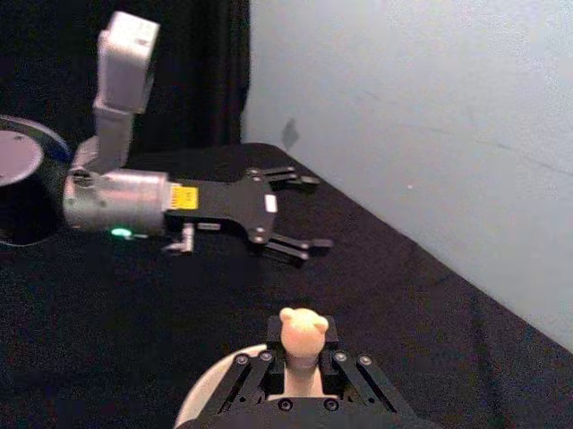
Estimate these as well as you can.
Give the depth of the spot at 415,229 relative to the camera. Somewhere near 53.9 cm.
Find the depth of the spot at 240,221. The spot at 240,221 sits about 30.8 cm away.
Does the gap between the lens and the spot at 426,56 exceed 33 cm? yes
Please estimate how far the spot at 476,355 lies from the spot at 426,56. Straight line: 37.4 cm.
